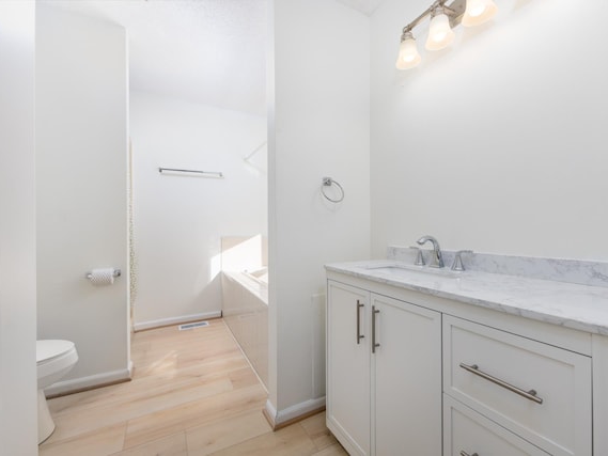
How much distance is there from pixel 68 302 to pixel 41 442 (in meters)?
0.82

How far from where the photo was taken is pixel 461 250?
1223 millimetres

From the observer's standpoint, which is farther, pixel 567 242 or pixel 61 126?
pixel 61 126

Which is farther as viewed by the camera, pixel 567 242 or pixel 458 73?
pixel 458 73

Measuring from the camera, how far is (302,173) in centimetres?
155

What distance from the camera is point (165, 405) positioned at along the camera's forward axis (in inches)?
67.3

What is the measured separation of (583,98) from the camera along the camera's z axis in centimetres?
86

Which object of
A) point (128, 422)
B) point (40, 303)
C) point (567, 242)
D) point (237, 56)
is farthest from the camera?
point (237, 56)

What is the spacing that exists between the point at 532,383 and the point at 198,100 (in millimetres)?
3670

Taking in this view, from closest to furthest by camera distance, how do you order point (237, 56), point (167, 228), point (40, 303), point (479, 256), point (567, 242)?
point (567, 242), point (479, 256), point (40, 303), point (237, 56), point (167, 228)

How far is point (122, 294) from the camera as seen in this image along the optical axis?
6.77 ft

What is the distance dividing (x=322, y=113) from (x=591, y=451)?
1.69 meters

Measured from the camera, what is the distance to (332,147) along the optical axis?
1.66 meters

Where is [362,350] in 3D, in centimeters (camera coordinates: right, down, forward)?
(26, 54, 114)

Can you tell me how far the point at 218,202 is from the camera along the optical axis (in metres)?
3.33

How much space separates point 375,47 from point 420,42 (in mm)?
408

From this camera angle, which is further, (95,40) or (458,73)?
(95,40)

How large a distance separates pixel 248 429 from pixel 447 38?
223cm

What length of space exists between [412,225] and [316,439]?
1.27 m

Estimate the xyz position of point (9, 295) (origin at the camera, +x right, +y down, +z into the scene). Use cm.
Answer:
(-83, 19, 79)

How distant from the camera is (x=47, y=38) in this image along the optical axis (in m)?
1.89

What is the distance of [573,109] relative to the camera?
0.88 metres

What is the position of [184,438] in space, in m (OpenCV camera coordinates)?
(-0.63, 1.12, 1.43)
